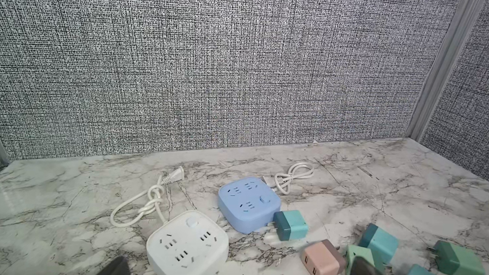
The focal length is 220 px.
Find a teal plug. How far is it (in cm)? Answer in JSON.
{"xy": [291, 225], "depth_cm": 36.1}
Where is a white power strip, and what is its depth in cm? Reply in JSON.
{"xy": [186, 247], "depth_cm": 31.3}
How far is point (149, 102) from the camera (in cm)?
56.8
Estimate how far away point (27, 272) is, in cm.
30.2
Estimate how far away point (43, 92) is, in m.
0.505
